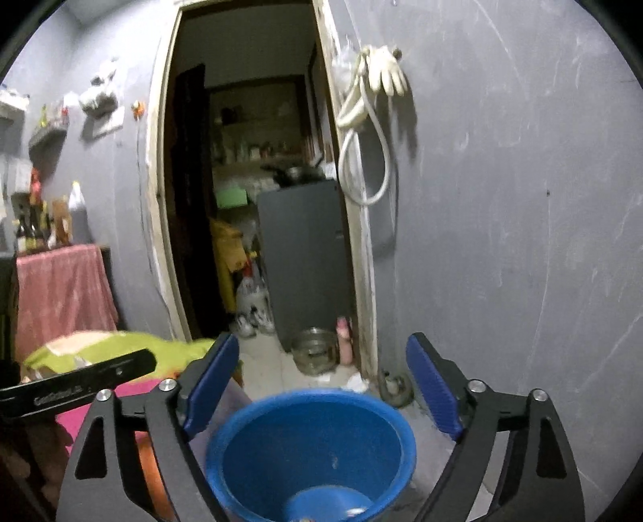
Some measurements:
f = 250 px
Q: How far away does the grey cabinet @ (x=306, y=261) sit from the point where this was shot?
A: Approximately 120.1 cm.
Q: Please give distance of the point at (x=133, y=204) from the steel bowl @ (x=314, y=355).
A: roughly 95.4 cm
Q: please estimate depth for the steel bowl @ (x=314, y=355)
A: It's about 103.4 cm away.
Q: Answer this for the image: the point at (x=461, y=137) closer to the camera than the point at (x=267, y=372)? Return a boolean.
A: true
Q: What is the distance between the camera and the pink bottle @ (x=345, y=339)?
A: I'd say 107.5 cm.
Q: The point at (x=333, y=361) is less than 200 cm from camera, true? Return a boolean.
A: true
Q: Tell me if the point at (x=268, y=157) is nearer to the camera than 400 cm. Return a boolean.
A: true
